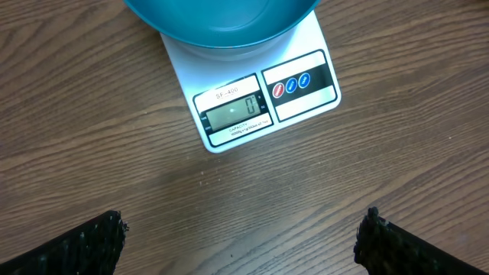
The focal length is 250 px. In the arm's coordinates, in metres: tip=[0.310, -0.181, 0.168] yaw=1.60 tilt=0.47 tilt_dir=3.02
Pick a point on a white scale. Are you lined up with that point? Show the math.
White scale: at (257, 88)
Where the gripper would land: (232, 171)
Gap right in the picture ≈ 0.024 m
Gap up in the picture ≈ 0.086 m
Picture right, in the arm's axes = (cos(yaw), sin(yaw)) = (cos(1.60), sin(1.60)) = (-0.029, 1.000)
Picture up, in the arm's axes = (-sin(yaw), cos(yaw)) = (-1.000, -0.029)
Move = gap right * picture right + gap up * picture up = 0.024 * (-0.029, 1.000) + 0.086 * (-1.000, -0.029) = (-0.087, 0.022) m
Goal = tip + move = (0.310, -0.181) + (-0.087, 0.022) = (0.223, -0.159) m
Distance to move = sqrt((-0.087)^2 + 0.022^2) = 0.090 m
Lined up (within 0.02 m)? 0.090 >= 0.02, so no
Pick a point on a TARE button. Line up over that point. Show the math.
TARE button: at (304, 79)
Where the gripper would land: (232, 171)
Gap right in the picture ≈ 0.072 m
Gap up in the picture ≈ 0.096 m
Picture right, in the arm's axes = (cos(yaw), sin(yaw)) = (cos(1.60), sin(1.60)) = (-0.029, 1.000)
Picture up, in the arm's axes = (-sin(yaw), cos(yaw)) = (-1.000, -0.029)
Move = gap right * picture right + gap up * picture up = 0.072 * (-0.029, 1.000) + 0.096 * (-1.000, -0.029) = (-0.098, 0.069) m
Goal = tip + move = (0.310, -0.181) + (-0.098, 0.069) = (0.212, -0.112) m
Distance to move = sqrt((-0.098)^2 + 0.069^2) = 0.120 m
Lined up before the move (within 0.02 m)? 0.120 >= 0.02, so no
